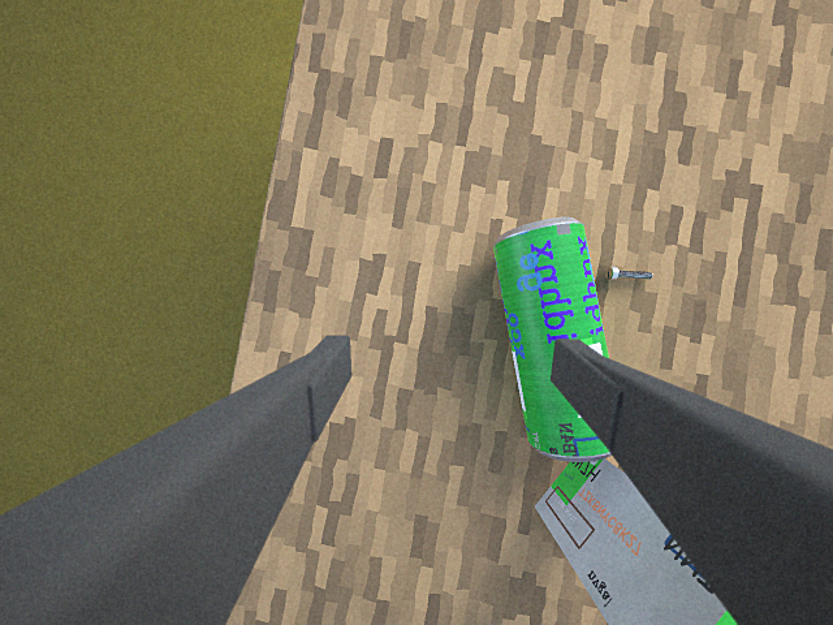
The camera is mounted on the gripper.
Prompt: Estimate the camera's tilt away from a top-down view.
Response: 2°

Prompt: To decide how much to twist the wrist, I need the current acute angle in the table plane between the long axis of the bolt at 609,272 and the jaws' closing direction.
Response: 3°

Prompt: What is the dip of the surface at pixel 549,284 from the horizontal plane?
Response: 17°

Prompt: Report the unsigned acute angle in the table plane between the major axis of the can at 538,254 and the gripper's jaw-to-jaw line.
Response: 79°

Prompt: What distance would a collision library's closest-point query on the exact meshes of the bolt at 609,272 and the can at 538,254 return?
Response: 2.9 cm

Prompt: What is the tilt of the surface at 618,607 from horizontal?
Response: 90°

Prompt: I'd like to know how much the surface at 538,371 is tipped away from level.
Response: 49°

